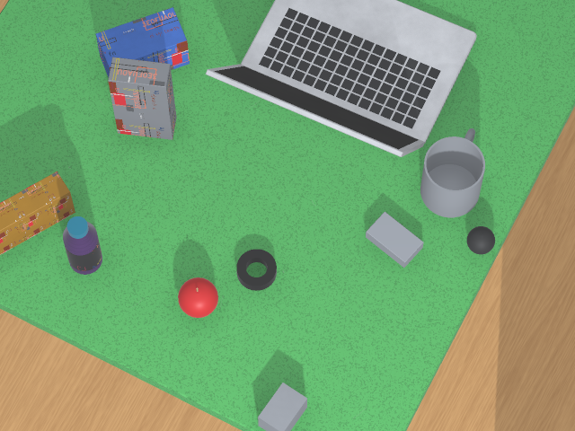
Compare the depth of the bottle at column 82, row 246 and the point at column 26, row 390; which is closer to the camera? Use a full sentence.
Between the bottle at column 82, row 246 and the point at column 26, row 390, the lens is nearest to the bottle at column 82, row 246.
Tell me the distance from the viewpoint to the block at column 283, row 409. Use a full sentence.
The distance between the camera and the block at column 283, row 409 comes out to 2.92 meters.
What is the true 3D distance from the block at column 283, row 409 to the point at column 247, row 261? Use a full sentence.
The distance of the block at column 283, row 409 from the point at column 247, row 261 is about 0.25 meters.
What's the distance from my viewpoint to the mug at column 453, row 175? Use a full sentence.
The range from the camera to the mug at column 453, row 175 is 3.11 meters.
